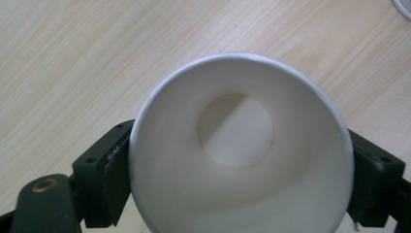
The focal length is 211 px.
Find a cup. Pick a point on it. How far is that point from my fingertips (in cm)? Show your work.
Where the fingertips would meet: pixel (223, 130), depth ≈ 11.4 cm
Cup: pixel (239, 146), depth ≈ 12.9 cm
Ahead = object depth − fingertip depth = 12.9 − 11.4 = 1.5 cm
Right of the fingertips ≈ 1.1 cm
Down from the fingertips ≈ 1.0 cm
Distance = √(ahead² + right² + down²) = √(1.5² + 1.1² + 1.0²) = 2.1 cm
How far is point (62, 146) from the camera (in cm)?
18.0
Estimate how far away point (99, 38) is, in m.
0.18
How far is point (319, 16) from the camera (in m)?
0.16
